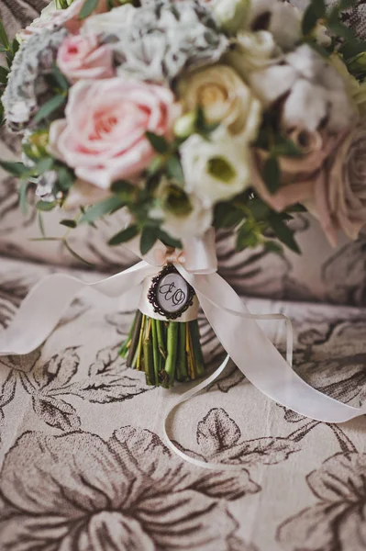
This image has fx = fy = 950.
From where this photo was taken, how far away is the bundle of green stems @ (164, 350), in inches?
24.8in
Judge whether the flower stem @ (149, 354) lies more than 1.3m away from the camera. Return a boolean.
false
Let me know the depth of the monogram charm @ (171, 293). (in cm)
61.2cm
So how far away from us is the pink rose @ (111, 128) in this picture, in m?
0.501m
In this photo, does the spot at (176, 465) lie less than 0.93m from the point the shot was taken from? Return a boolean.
true
